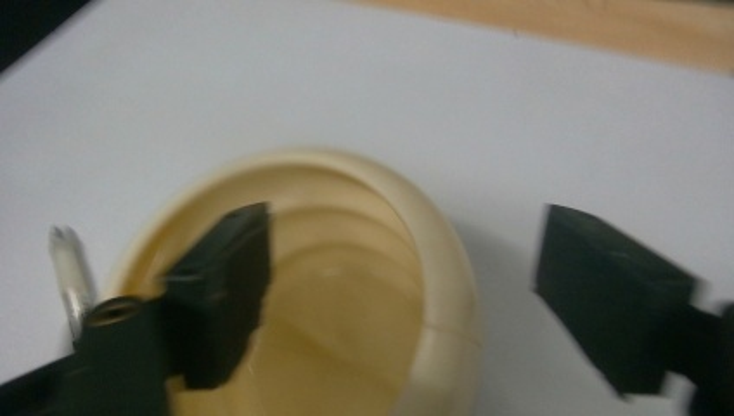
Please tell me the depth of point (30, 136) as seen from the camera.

Point (30, 136) is at a depth of 292 mm.

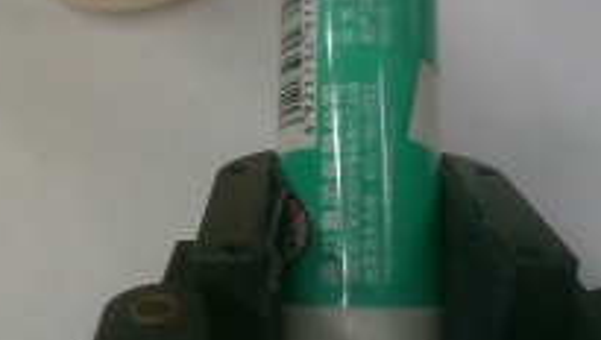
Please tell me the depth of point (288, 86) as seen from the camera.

Point (288, 86) is at a depth of 99 mm.

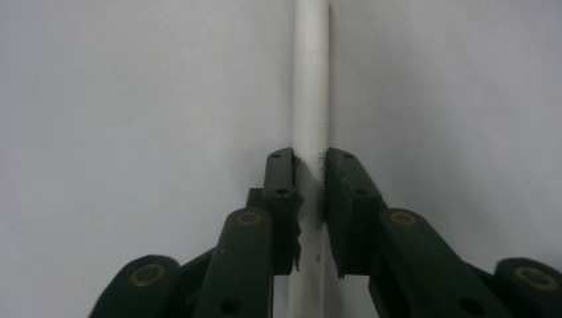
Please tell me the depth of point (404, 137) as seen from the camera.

Point (404, 137) is at a depth of 113 mm.

